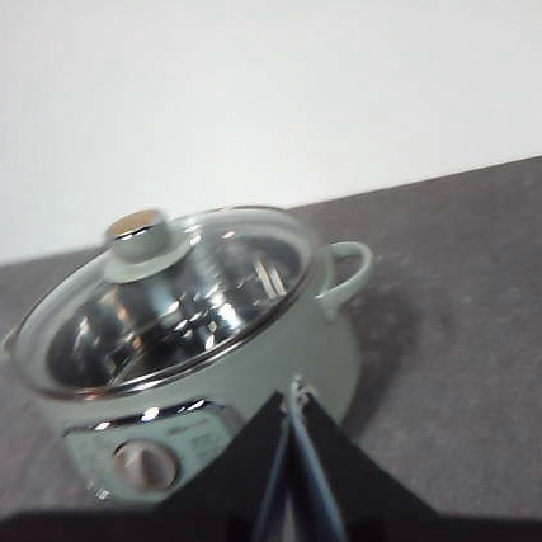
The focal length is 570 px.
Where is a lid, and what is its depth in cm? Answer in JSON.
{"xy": [113, 304], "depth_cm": 50.3}
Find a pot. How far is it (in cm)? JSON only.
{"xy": [161, 345], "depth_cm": 52.9}
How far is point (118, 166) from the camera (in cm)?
87.6
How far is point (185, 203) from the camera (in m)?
0.89
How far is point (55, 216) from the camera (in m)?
0.95
